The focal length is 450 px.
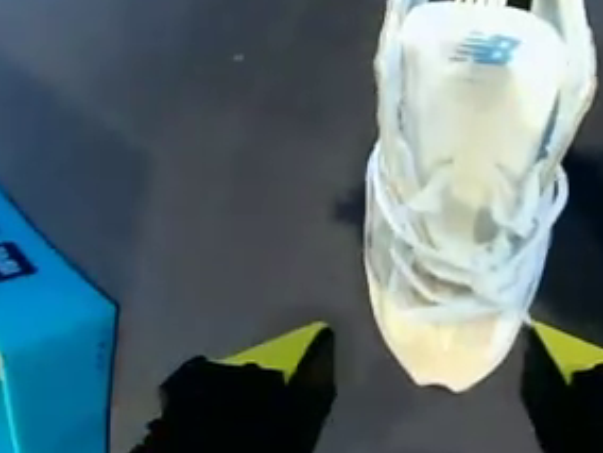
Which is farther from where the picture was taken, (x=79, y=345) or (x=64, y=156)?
(x=64, y=156)

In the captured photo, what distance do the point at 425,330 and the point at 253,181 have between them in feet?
0.532

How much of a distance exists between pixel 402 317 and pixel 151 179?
0.770 ft

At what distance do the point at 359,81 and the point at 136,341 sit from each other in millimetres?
304

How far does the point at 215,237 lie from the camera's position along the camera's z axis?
0.340 meters

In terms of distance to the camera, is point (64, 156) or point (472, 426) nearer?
point (472, 426)

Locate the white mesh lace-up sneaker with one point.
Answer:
(472, 126)

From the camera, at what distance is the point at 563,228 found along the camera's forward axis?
0.243 metres

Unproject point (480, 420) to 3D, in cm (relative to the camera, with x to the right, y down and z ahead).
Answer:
(11.8, 14.3, 28.4)

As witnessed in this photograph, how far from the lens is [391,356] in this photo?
11.82 inches

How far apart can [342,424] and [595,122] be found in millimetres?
282

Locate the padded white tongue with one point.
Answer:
(476, 49)

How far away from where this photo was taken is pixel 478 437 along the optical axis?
28.7 cm

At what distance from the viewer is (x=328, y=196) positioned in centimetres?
29.9

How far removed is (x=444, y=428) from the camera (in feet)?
0.968

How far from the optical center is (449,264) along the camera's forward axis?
0.628ft

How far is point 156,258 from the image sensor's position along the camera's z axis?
0.368 meters

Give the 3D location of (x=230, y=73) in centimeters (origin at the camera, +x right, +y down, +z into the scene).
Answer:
(-5.6, -10.9, 31.6)

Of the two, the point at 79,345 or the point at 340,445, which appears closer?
the point at 340,445
